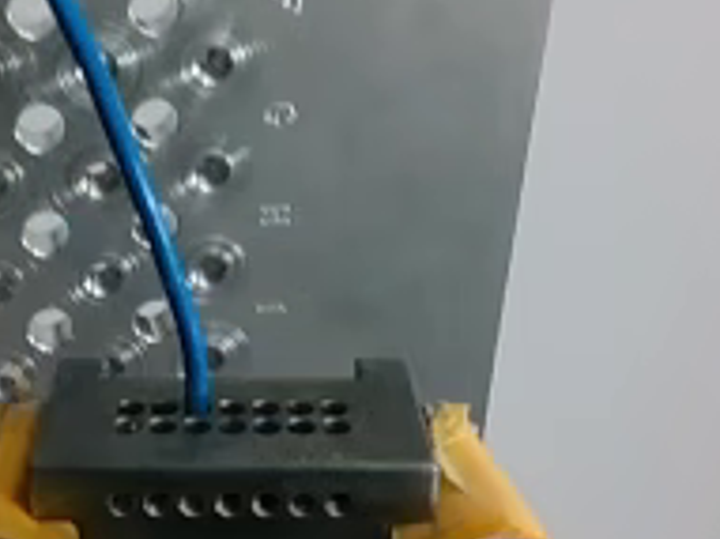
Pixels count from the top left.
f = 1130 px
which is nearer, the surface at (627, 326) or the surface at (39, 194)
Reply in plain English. Comparing the surface at (627, 326) with the surface at (39, 194), the nearer to the camera is the surface at (39, 194).
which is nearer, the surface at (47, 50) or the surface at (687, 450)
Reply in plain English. Comparing the surface at (47, 50) with the surface at (687, 450), the nearer to the camera is the surface at (47, 50).
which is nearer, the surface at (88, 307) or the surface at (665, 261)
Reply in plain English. Comparing the surface at (88, 307) with the surface at (665, 261), the nearer to the camera is the surface at (88, 307).
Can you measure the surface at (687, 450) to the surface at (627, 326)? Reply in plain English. Going straight from the surface at (687, 450) to the surface at (627, 326) covers 187 mm.
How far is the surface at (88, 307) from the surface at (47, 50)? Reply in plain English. Between the surface at (88, 307) and the surface at (47, 50), the distance is 49 mm.
